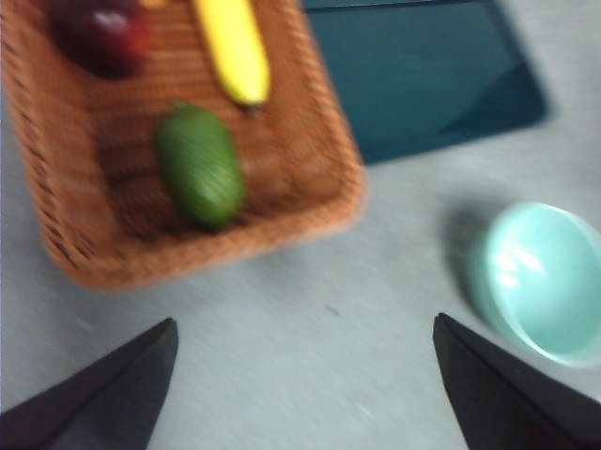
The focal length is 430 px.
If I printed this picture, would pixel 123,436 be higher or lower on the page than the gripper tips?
Lower.
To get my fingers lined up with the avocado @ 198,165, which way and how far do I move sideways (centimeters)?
6.8 cm left.
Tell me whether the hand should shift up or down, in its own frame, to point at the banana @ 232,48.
Up.
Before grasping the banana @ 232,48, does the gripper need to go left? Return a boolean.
True
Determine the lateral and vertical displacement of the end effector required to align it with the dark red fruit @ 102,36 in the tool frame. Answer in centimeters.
12.8 cm left and 8.8 cm up.
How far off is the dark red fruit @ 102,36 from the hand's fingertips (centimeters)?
~24.3 cm.
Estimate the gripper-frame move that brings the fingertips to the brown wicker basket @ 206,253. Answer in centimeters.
6.0 cm left, 3.2 cm down and 12.3 cm forward.
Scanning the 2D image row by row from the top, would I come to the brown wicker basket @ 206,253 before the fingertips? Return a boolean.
True.
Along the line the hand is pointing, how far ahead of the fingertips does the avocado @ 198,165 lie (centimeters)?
~15.4 cm.
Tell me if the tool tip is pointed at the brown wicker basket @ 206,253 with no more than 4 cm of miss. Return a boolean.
False
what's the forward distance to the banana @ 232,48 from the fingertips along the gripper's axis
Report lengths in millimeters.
~228 mm.
